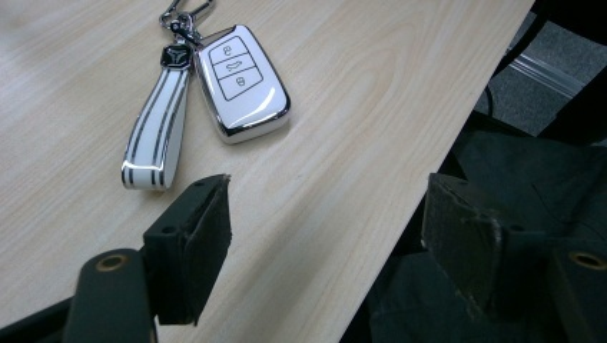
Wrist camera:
point (186, 60) vs point (112, 205) farther: Point (186, 60).
point (434, 322) vs point (139, 77) farther: Point (434, 322).
point (597, 143) vs the car key located at (241, 85) farther: Point (597, 143).
point (561, 99) vs point (108, 40) farther: Point (561, 99).
